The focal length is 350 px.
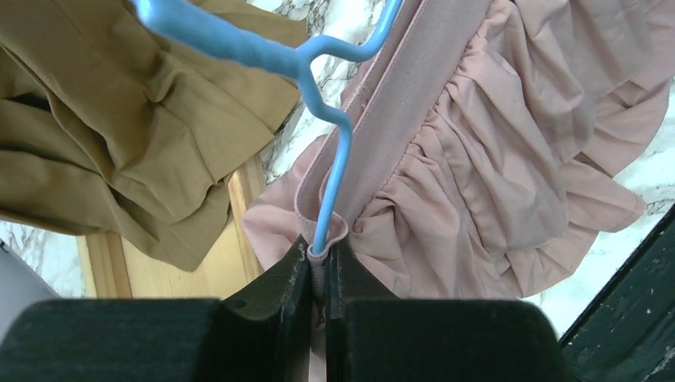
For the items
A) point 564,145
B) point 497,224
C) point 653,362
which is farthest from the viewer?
point 653,362

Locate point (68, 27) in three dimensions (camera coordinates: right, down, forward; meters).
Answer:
(-0.173, -0.107, 0.217)

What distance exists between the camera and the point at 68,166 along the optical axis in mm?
331

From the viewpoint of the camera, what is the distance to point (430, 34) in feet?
0.556

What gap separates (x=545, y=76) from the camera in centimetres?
23.1

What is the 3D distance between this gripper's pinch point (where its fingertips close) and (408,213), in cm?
5.4

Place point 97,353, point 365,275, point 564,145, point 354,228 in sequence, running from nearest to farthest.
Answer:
point 97,353, point 365,275, point 354,228, point 564,145

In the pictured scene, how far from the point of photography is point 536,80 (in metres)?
0.229

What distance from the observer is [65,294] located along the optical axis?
49.1 cm

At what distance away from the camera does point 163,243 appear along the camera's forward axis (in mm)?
420

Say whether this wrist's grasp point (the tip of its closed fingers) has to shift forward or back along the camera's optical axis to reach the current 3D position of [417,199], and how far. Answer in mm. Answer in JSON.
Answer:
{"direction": "forward", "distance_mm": 36}

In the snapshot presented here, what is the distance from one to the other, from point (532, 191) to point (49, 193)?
1.431 ft

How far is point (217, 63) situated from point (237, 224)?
15.8cm

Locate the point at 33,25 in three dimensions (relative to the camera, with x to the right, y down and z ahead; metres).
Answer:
(-0.175, -0.097, 0.195)

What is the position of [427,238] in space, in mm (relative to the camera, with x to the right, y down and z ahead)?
(47, 23, 186)

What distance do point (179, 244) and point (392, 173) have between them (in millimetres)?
327

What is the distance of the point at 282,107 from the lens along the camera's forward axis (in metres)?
0.350

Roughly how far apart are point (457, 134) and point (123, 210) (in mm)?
367

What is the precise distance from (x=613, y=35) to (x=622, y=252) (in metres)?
0.182

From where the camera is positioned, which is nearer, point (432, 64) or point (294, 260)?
point (294, 260)

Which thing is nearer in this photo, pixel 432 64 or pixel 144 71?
pixel 432 64

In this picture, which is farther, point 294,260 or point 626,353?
point 626,353

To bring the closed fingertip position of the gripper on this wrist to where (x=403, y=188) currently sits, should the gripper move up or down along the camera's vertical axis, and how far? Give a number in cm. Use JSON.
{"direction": "up", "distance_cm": 2.2}

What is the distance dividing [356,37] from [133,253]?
0.382 metres

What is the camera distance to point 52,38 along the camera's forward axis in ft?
0.681

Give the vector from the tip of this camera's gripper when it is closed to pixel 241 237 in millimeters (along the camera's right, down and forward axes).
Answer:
(-92, 24, 196)

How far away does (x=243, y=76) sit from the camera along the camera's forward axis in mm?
339
